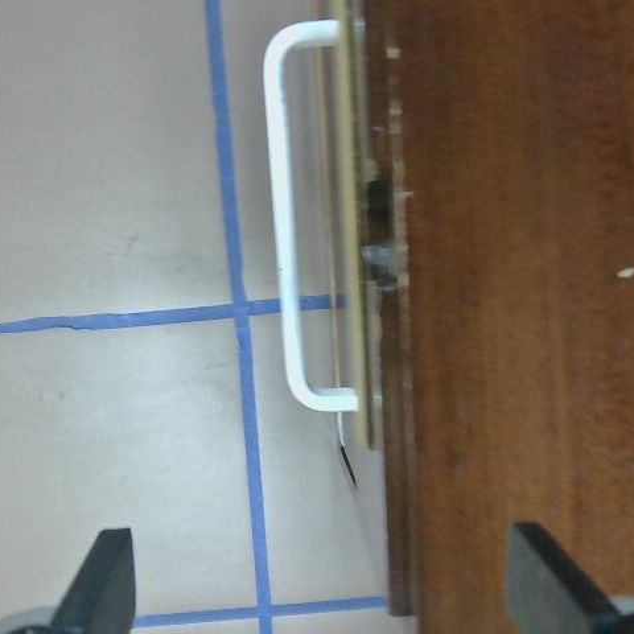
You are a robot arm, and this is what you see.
1. In the gripper frame, how far must I translate up or down so I'm aligned with the white handle?
up by 164 millimetres
2. How far do the fingertips need to slide left or right to match up with the white handle?
right by 9 millimetres
3. Distance the end effector must still advance to draw level with the white handle?
~111 millimetres
